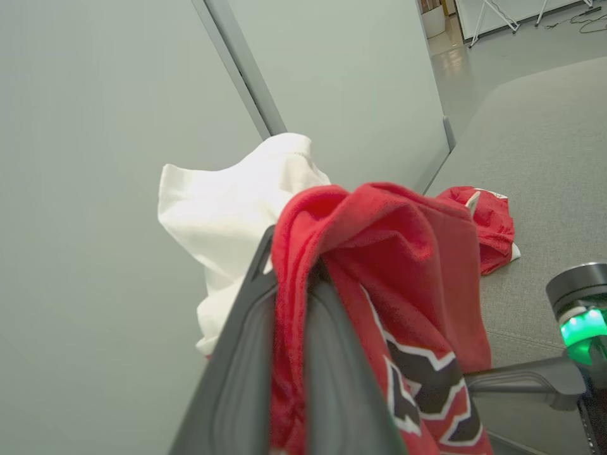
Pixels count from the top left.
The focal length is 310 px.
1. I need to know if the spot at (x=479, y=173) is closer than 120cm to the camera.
yep
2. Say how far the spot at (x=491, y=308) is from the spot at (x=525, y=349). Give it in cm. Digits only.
6.1
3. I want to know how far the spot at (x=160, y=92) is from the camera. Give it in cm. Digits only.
50.8
